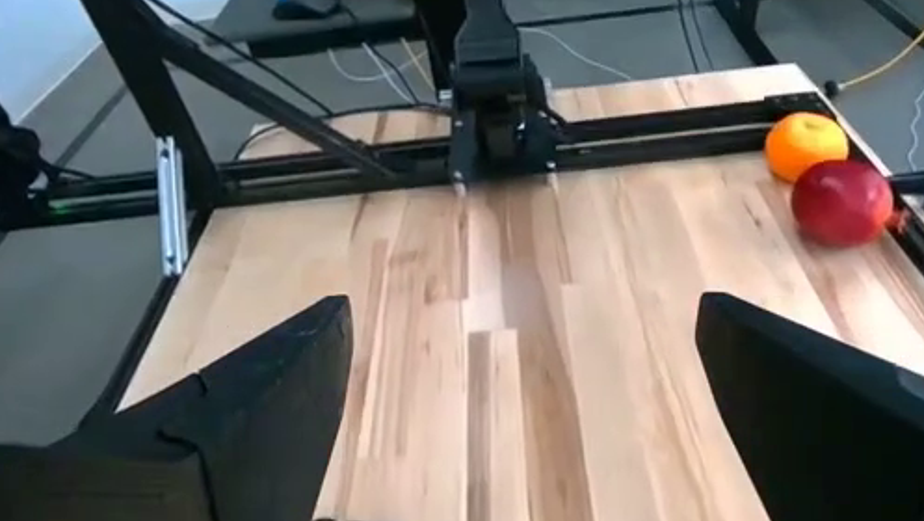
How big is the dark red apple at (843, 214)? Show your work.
Physical size ≈ 7.8 cm
Opposite edges: (837, 160), (847, 245)
Size in pixels = √((847 − 837)² + (245 − 160)²) = 86 px
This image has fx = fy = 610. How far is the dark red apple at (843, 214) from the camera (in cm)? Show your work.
Distance from the camera = focal length × physical size / size in pixels = 610 × 7.8 / 86 = 55.3 cm
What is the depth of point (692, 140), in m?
0.702
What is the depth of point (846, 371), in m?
0.073
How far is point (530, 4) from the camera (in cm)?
312.7
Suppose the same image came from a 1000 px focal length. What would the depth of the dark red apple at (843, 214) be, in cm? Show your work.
Distance from the camera = focal length × physical size / size in pixels = 1000 × 7.8 / 86 = 90.7 cm
